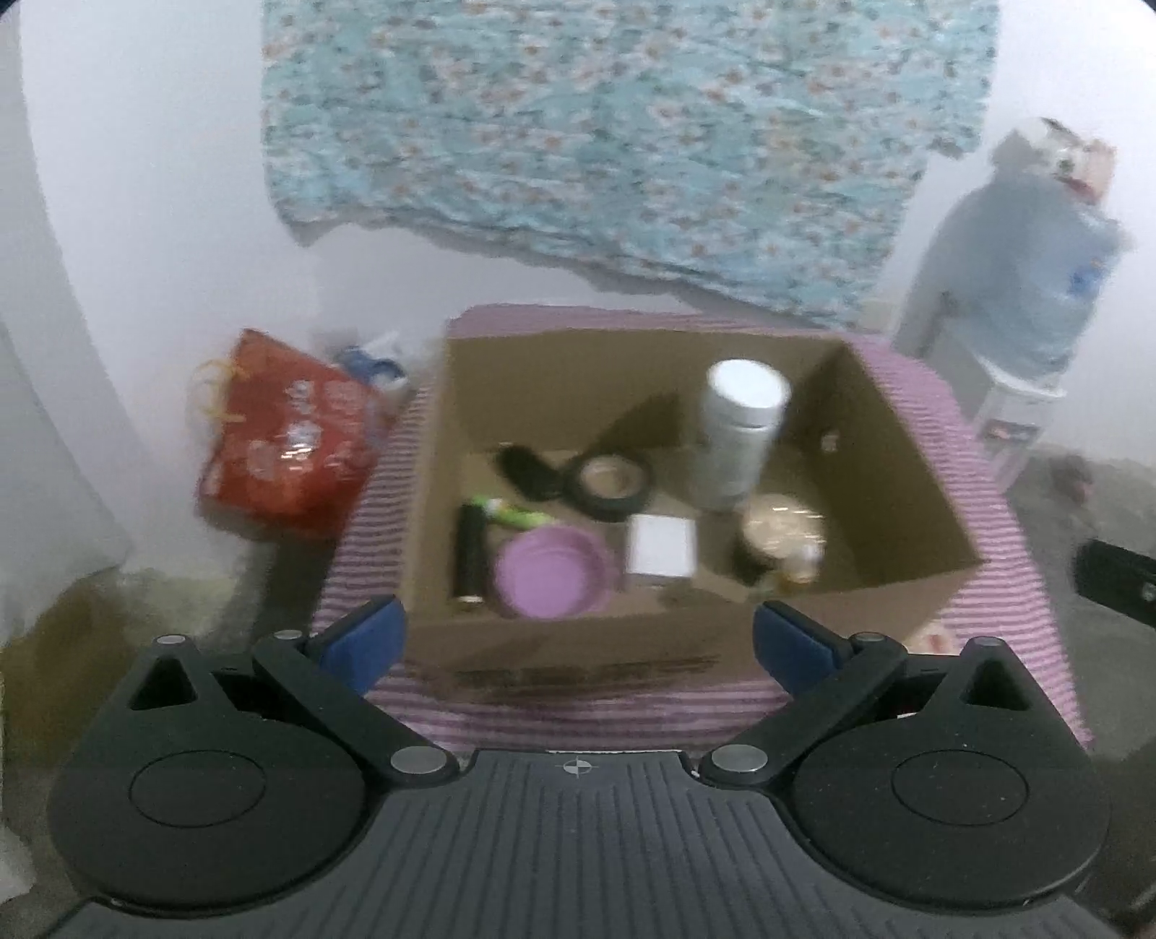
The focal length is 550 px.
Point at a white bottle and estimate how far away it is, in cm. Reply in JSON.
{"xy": [744, 396], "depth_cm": 31.7}
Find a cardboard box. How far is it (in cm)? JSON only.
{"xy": [563, 392], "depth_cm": 38.4}
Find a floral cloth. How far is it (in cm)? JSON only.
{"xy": [744, 151], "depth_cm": 77.3}
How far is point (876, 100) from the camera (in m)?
0.662
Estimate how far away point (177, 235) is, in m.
0.574
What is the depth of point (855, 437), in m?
0.359
